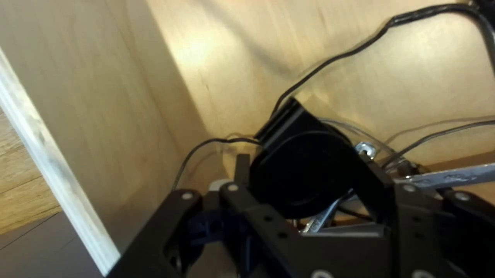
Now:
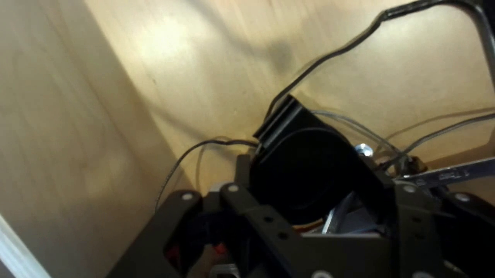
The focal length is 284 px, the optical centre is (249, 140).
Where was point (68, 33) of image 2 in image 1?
[133, 41]
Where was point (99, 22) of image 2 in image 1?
[162, 32]
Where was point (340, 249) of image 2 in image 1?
on the gripper
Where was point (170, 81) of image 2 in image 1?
[222, 88]
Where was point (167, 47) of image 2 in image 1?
[222, 56]
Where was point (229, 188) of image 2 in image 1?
on the gripper
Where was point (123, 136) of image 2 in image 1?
[174, 137]
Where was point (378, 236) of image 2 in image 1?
on the gripper
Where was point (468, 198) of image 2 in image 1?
on the gripper
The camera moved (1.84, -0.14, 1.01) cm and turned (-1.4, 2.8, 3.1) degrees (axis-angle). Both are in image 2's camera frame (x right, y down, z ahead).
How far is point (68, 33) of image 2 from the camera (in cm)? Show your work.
Same point in image 1: (133, 41)
Lens distortion: small
Corrected for the turn = (133, 41) rotated by (1.4, -2.8, -3.1) degrees = (110, 38)
Parallax in x = 110 - 68 = 42 px
Pixels from centre = 110 - 249 = -139 px
Depth = (focal length · move right - pixels from centre · move ahead) / parallax = (284 · 1.84 - (-139) · 1.01) / 42 = (522.56 - (-140.39)) / 42 = 662.95 / 42 = 15.8 cm
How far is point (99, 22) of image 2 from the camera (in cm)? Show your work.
Same point in image 1: (162, 32)
Lens distortion: small
Corrected for the turn = (162, 32) rotated by (1.4, -2.8, -3.1) degrees = (140, 27)
Parallax in x = 140 - 99 = 41 px
Pixels from centre = 140 - 249 = -109 px
Depth = (focal length · move right - pixels from centre · move ahead) / parallax = (284 · 1.84 - (-109) · 1.01) / 41 = (522.56 - (-110.09)) / 41 = 632.65 / 41 = 15.4 cm
